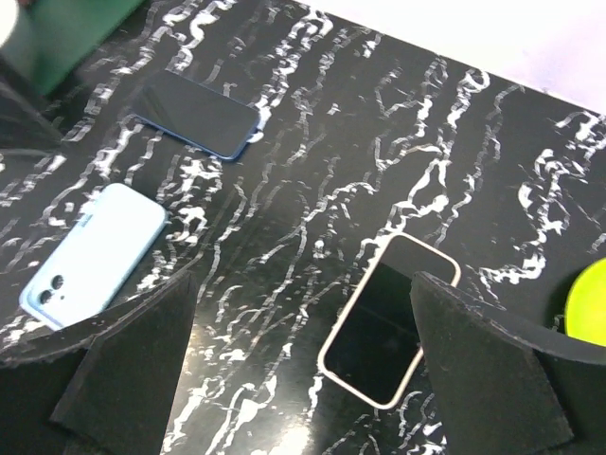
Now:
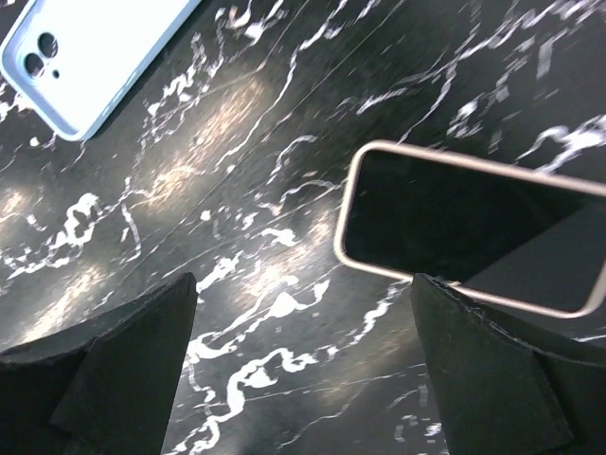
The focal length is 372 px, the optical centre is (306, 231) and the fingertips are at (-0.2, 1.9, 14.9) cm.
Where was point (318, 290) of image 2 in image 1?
[270, 386]
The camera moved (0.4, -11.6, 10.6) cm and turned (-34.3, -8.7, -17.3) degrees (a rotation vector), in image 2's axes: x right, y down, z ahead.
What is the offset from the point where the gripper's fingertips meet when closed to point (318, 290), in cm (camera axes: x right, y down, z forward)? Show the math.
In image 1: (270, 386)
Lens distortion: small
With the camera's turn undone = (270, 386) rotated by (34.3, 8.7, 17.3) degrees = (319, 149)
Parallax in y = 149 - 290 = -141 px
Pixels from centre = 149 - 231 = -82 px
Depth = (focal length * move down - pixels from centre * move ahead) / parallax = (372 * (-11.6) - (-82) * 10.6) / (-141) = (-4315.2 - (-869.2)) / (-141) = -3446 / (-141) = 24.4 cm
Right of the camera = (x - centre x) * depth / focal length = (318 - 306) * 24.4 / 372 = 0.8 cm
Down from the camera = (y - centre y) * depth / focal length = (290 - 231) * 24.4 / 372 = 3.9 cm
Offset = (right, down, depth) - fingertips = (0.8, 3.9, 24.4) - (-0.2, 1.9, 14.9) = (1.0, 2.0, 9.5) cm
Between the fingers? no
